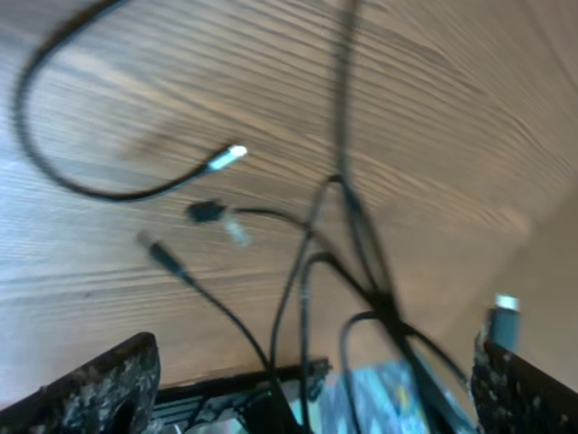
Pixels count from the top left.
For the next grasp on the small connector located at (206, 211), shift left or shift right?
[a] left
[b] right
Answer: a
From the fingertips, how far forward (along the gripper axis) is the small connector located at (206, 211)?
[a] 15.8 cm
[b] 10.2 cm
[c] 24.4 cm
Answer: c
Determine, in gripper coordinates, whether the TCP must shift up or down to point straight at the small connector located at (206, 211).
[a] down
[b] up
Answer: a
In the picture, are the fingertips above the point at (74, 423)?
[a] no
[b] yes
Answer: b
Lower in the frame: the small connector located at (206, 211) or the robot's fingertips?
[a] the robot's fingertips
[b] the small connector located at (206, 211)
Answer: a
